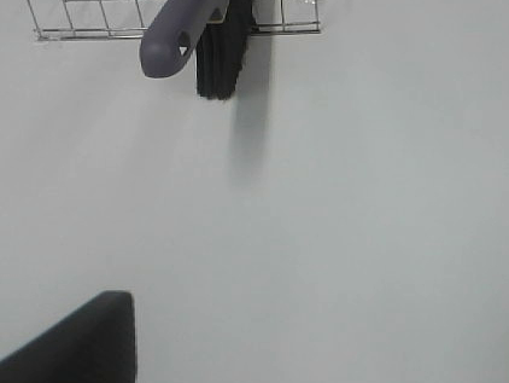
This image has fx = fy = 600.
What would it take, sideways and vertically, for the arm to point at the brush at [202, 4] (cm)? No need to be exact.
left 9; up 3
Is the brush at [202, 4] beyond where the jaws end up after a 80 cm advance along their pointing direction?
no
